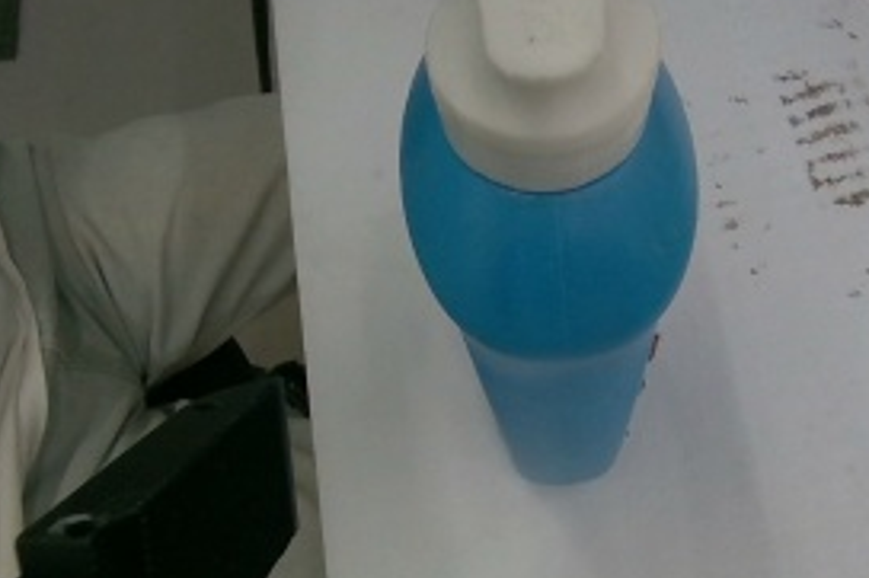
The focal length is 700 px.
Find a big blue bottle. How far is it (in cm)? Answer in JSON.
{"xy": [551, 174], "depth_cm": 9.8}
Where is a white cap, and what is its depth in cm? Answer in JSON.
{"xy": [541, 52], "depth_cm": 8.1}
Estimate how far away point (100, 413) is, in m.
0.42
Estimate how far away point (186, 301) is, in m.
0.47
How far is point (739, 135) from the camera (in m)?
0.30
